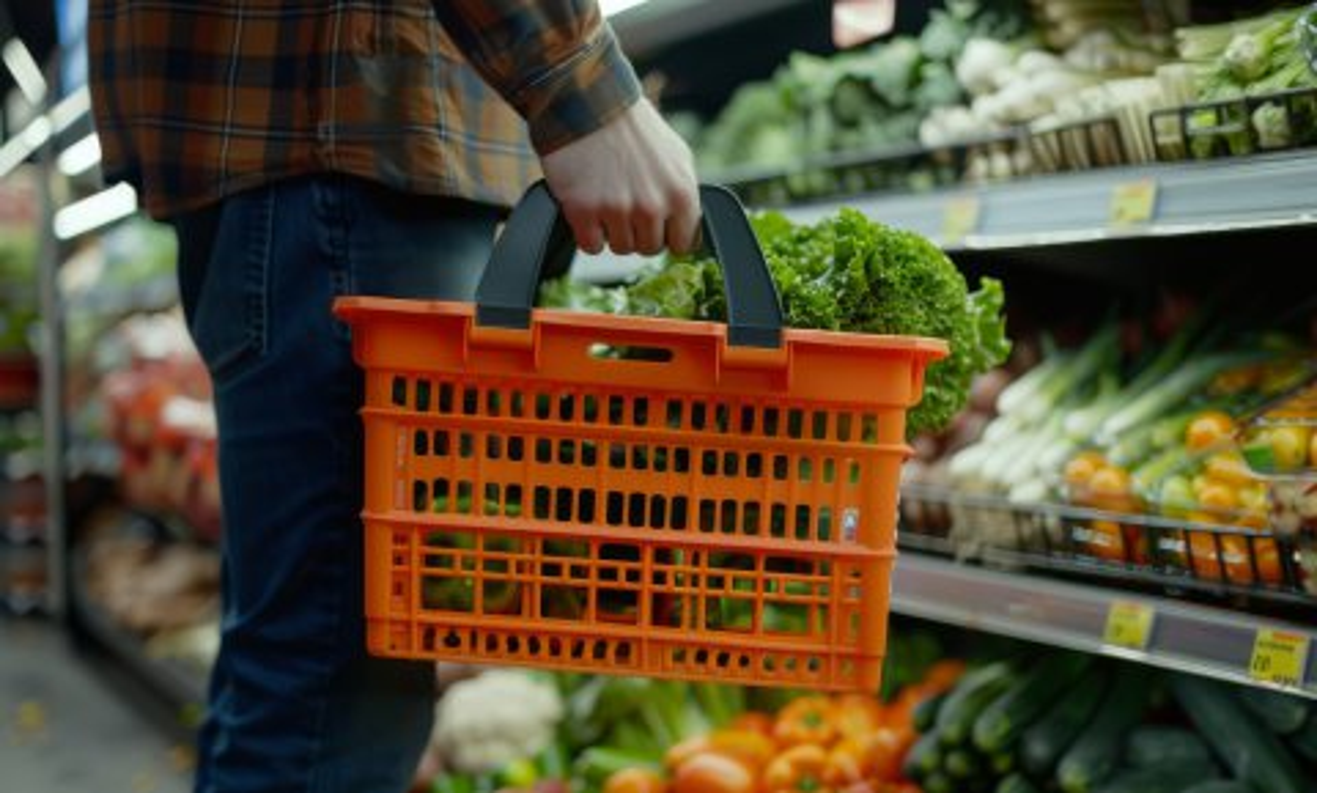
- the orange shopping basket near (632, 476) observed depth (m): 1.38
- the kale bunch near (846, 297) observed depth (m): 1.50
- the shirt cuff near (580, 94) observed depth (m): 1.39
